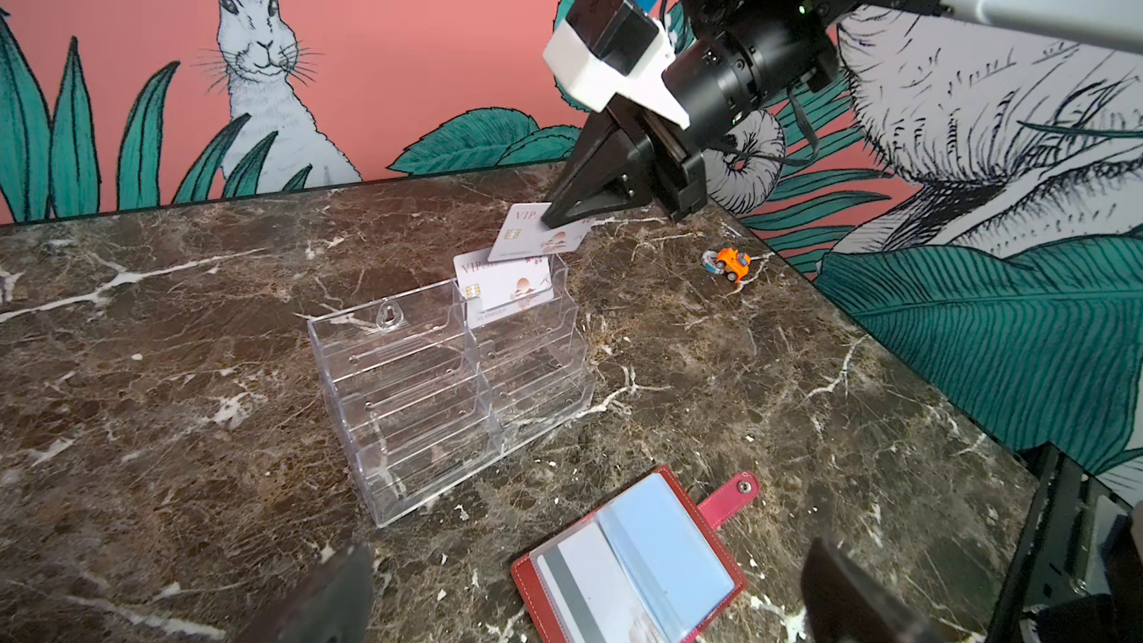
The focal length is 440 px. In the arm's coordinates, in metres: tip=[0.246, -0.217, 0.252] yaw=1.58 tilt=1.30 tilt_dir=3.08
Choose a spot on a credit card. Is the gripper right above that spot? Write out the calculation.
Credit card: at (534, 239)
Going straight down, the gripper lands: below the image
Offset right in the image: about -0.015 m
Offset up in the image: about 0.238 m
Image right, in the arm's axes = (cos(yaw), sin(yaw)) = (cos(1.58), sin(1.58)) = (-0.009, 1.000)
Image up, in the arm's axes = (-sin(yaw), cos(yaw)) = (-1.000, -0.009)
Move = offset right * image right + offset up * image up = -0.015 * (-0.009, 1.000) + 0.238 * (-1.000, -0.009) = (-0.238, -0.017) m
Target = tip + move = (0.246, -0.217) + (-0.238, -0.017) = (0.008, -0.234) m
Length of the move = sqrt((-0.238)^2 + (-0.017)^2) = 0.239 m
Lined up (within 0.02 m)? 0.239 >= 0.02, so no
